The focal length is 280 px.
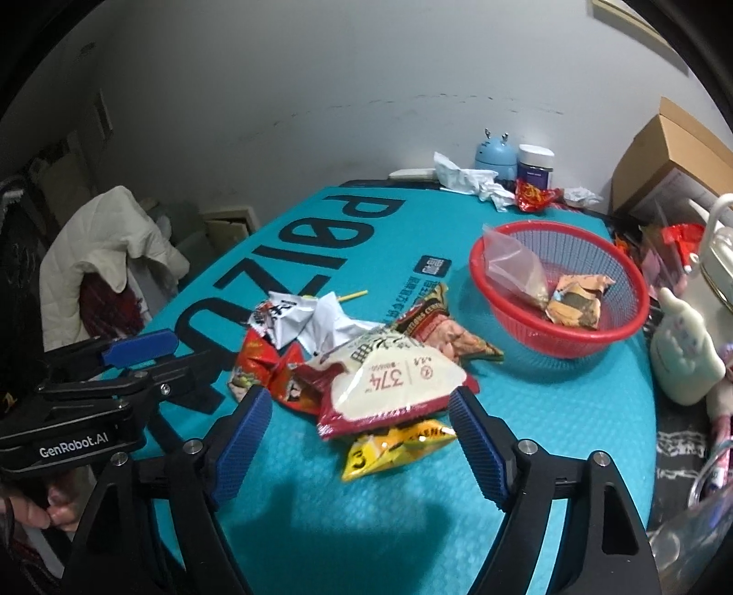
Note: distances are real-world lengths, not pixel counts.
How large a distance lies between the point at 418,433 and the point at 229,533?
0.156 meters

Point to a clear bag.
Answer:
(513, 266)

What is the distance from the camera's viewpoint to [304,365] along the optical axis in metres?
0.187

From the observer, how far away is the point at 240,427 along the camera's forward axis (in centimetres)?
7.8

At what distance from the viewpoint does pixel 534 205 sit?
0.369m

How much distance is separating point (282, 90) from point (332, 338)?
0.697 m

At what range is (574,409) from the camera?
163mm

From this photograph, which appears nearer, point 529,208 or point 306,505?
point 306,505

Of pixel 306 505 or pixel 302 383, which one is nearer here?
pixel 306 505

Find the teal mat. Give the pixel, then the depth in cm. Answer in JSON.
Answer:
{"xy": [320, 525], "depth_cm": 14.5}

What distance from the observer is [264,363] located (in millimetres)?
210

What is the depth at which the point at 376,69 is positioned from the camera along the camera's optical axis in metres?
0.430

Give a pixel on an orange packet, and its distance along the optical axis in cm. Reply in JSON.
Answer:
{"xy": [574, 299], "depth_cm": 20.5}

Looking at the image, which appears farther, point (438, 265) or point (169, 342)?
point (438, 265)

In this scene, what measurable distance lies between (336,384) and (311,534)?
11.0 centimetres

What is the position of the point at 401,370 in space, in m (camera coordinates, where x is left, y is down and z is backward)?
(-0.022, 0.032, -0.151)

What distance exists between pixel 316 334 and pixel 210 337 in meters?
0.142

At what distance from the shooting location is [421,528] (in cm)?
13.5

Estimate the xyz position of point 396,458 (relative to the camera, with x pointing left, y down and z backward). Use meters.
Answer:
(-0.021, 0.083, -0.145)

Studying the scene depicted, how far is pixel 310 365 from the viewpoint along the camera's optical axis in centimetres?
18.1
